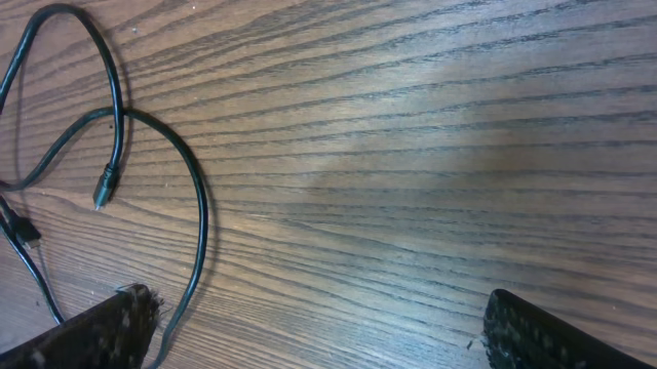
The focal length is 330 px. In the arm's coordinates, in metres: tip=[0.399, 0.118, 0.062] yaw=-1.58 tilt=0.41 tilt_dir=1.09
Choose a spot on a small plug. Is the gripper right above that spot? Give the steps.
Small plug: at (108, 180)
Going straight down, the gripper lands at: (380, 222)
Offset right in the image ≈ -0.183 m
Offset up in the image ≈ 0.004 m
Image right, in the arm's axes = (cos(yaw), sin(yaw)) = (cos(-1.58), sin(-1.58)) = (-0.009, -1.000)
Image up, in the arm's axes = (-sin(yaw), cos(yaw)) = (1.000, -0.009)
Move = offset right × image right + offset up × image up = -0.183 × (-0.009, -1.000) + 0.004 × (1.000, -0.009) = (0.006, 0.183) m
Goal = tip + move = (0.399, 0.118) + (0.006, 0.183) = (0.405, 0.301) m
Length of the move = √(0.006² + 0.183²) = 0.183 m
Lined up (within 0.02 m)? 0.183 ≥ 0.02, so no
